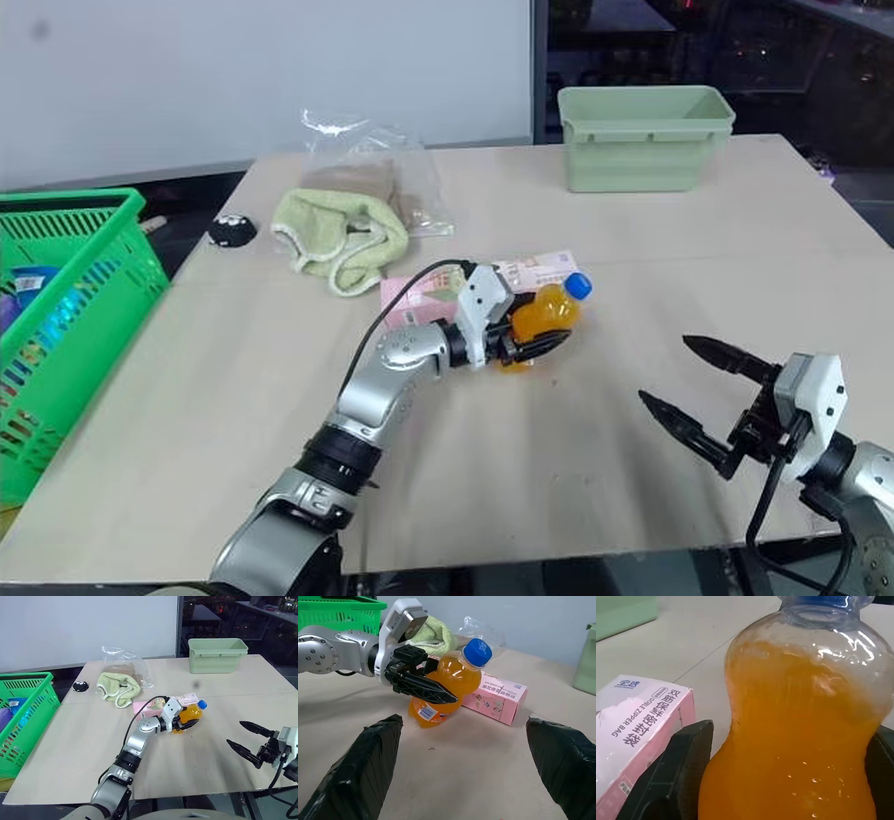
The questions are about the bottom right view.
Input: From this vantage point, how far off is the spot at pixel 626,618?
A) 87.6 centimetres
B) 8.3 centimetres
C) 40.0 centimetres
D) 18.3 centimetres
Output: C
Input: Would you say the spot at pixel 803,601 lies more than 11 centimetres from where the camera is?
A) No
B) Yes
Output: A
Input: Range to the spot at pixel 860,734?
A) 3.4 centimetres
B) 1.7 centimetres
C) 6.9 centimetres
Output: C
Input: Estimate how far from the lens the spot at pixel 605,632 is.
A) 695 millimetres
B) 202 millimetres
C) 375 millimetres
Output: C
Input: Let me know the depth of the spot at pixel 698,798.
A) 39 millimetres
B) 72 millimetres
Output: B
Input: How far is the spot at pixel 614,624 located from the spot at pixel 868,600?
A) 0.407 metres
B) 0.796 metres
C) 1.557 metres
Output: A
